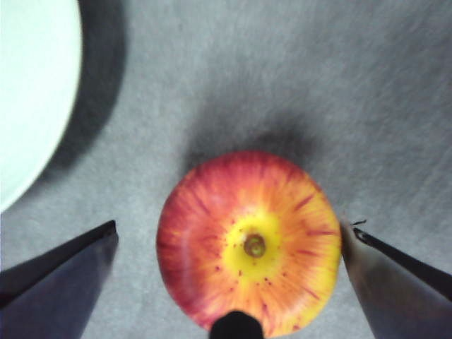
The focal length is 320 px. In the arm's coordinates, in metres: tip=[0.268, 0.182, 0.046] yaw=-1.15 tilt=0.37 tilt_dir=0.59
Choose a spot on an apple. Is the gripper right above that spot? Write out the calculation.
Apple: at (251, 243)
Going straight down, the gripper lands at: (231, 230)
Gap right in the picture ~ 0.008 m
Gap up in the picture ~ 0.001 m
Picture right, in the arm's axes = (cos(yaw), sin(yaw)) = (cos(-1.15), sin(-1.15)) = (0.408, -0.913)
Picture up, in the arm's axes = (-sin(yaw), cos(yaw)) = (0.913, 0.408)
Move = gap right * picture right + gap up * picture up = 0.008 * (0.408, -0.913) + 0.001 * (0.913, 0.408) = (0.004, -0.007) m
Goal = tip + move = (0.268, 0.182) + (0.004, -0.007) = (0.272, 0.175) m
Distance to move = sqrt(0.004**2 + (-0.007)**2) = 0.008 m
Lined up (within 0.02 m)? 0.008 < 0.02, so yes
